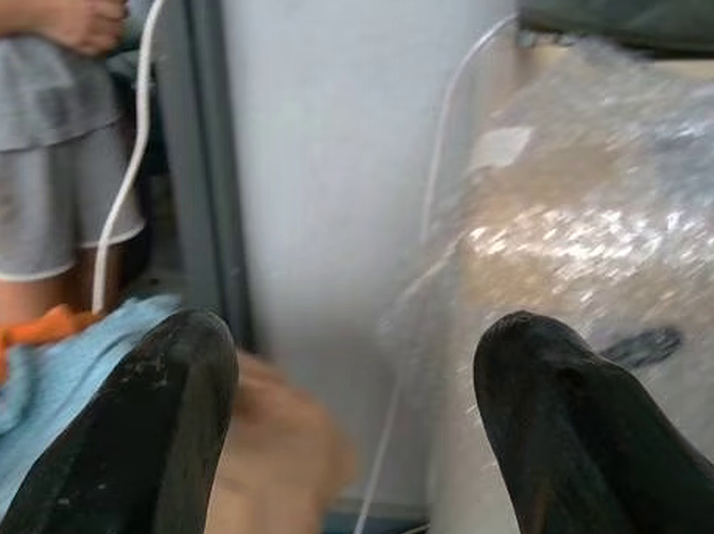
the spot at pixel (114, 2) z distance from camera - 78.6 centimetres
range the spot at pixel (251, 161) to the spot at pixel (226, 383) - 80.6 centimetres
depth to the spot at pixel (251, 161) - 87.9 centimetres
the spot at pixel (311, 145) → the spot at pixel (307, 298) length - 22.8 centimetres
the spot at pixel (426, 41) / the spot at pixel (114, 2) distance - 38.8 centimetres
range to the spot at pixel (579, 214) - 31.3 centimetres
